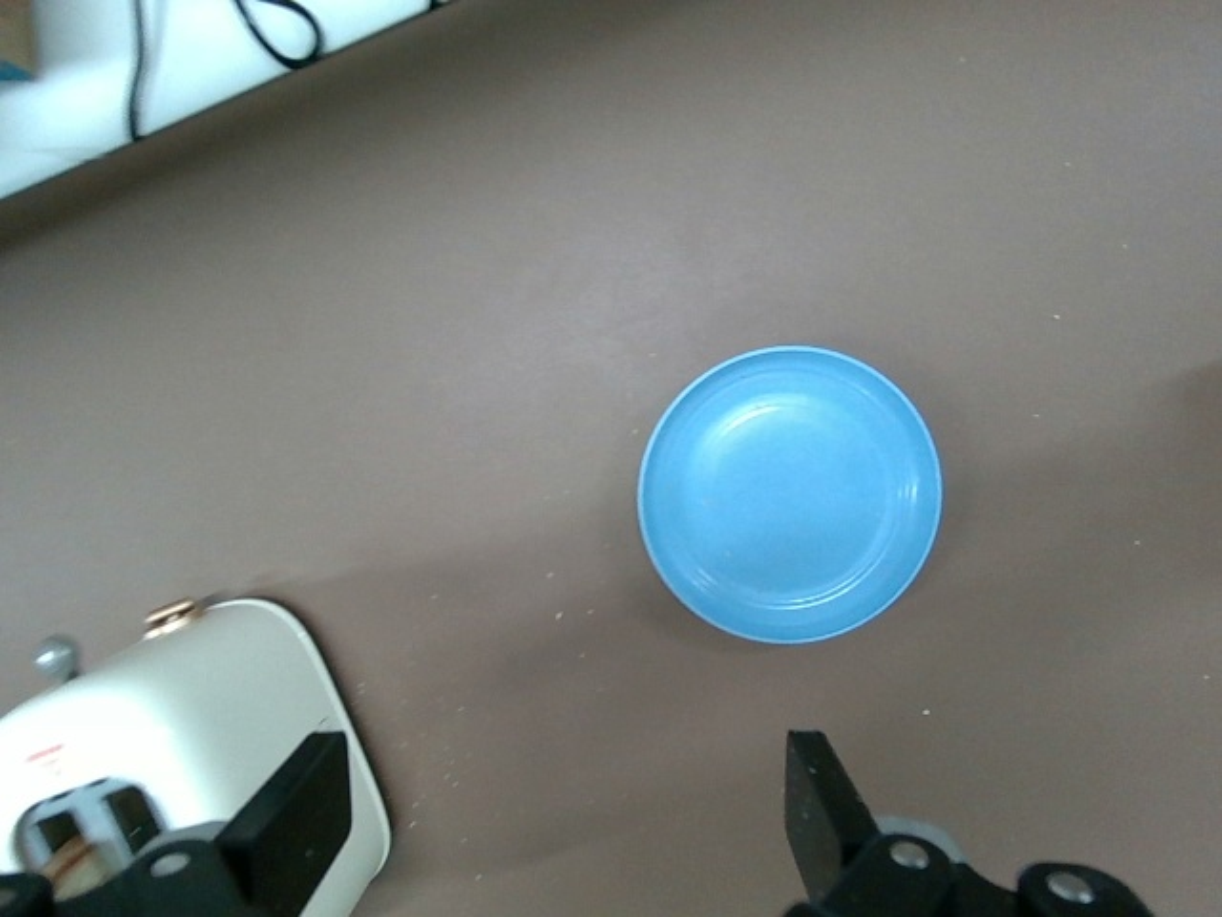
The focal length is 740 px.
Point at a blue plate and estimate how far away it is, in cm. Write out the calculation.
Pixel: (791, 491)
Edge pixels: (638, 494), (940, 494)
Span in pixels = 940 - 638 = 302 px
Real span ~ 19.9 cm
Depth = focal length * real span / span in pixels = 740 * 19.9 / 302 = 48.8 cm
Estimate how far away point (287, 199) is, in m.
0.508
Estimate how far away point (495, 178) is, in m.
0.499
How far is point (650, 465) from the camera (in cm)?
49.3
